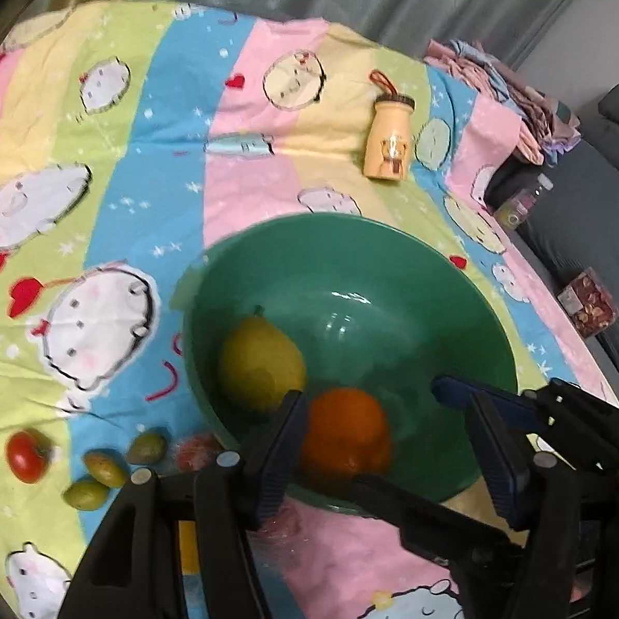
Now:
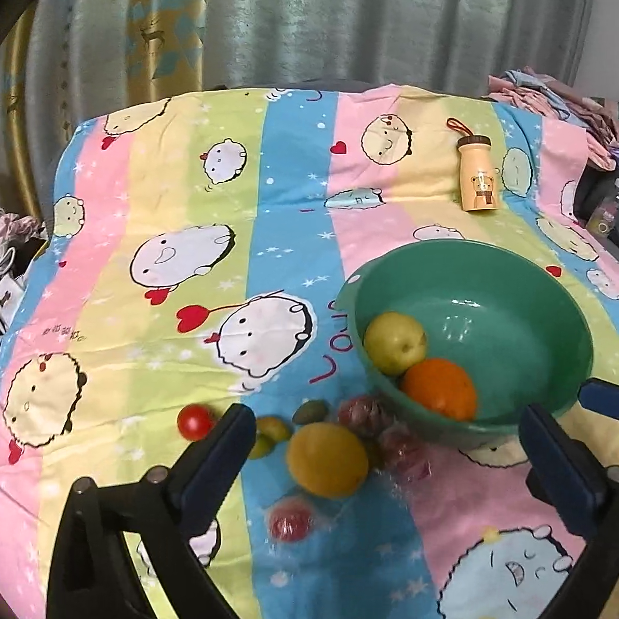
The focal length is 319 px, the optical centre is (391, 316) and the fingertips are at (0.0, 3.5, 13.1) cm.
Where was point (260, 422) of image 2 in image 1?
[90, 461]
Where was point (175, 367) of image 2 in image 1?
[3, 369]
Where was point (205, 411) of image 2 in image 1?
[31, 441]
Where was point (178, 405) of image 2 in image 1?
[8, 427]
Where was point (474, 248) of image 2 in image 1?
[370, 228]
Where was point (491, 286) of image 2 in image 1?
[385, 277]
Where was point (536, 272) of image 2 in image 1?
[442, 264]
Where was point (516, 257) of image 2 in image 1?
[419, 243]
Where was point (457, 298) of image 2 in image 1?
[340, 290]
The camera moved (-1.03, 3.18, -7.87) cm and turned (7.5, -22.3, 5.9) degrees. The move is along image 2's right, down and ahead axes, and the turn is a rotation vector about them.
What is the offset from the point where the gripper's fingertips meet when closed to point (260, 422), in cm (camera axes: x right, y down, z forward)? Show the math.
In image 1: (90, 461)
Lens distortion: too large to triangulate
Depth: about 22.5 cm
Right of the camera: about -10.2 cm
Down from the camera: about 8.4 cm
From the fingertips = (right, down, depth) - fingertips = (-10.2, 8.4, 22.5) - (0.0, 3.5, 13.1) = (-10.2, 4.9, 9.4) cm
Between the fingers? no
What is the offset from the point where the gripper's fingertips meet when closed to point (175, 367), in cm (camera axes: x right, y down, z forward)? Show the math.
In image 1: (3, 369)
Lens distortion: too large to triangulate
Depth: about 25.5 cm
Right of the camera: about -20.9 cm
Down from the camera: about 5.0 cm
From the fingertips = (right, down, depth) - fingertips = (-20.9, 5.0, 25.5) - (0.0, 3.5, 13.1) = (-20.9, 1.5, 12.4) cm
Between the fingers? no
